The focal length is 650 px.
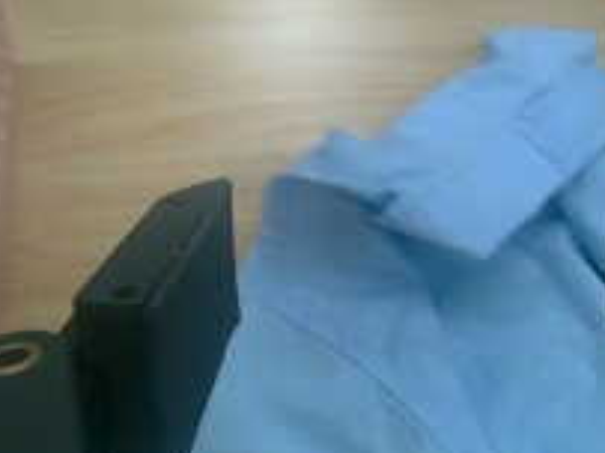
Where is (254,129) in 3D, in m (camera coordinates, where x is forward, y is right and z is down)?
(0.294, -0.021, -0.044)

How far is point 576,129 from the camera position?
282 mm

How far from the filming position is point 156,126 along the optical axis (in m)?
0.290

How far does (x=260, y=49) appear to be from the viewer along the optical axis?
0.326 m

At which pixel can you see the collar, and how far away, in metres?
(496, 150), 0.271 metres

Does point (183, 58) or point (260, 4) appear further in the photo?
point (260, 4)

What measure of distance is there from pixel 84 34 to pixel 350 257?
174 mm

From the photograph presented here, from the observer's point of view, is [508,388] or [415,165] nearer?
[508,388]

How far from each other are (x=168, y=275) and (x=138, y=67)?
0.256 metres

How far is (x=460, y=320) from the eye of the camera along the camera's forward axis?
248mm

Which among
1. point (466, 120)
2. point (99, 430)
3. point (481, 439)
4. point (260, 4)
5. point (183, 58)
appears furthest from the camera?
point (260, 4)

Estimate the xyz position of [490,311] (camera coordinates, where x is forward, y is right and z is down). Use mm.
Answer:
(250, 74, 33)

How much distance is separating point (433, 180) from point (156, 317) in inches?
7.90

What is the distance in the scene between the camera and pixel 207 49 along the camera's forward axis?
32.2 centimetres

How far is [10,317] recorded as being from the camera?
9.26 inches

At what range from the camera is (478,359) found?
0.786 ft

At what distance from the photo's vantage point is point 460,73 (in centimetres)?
33.0

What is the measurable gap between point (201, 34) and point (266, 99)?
5.5 centimetres
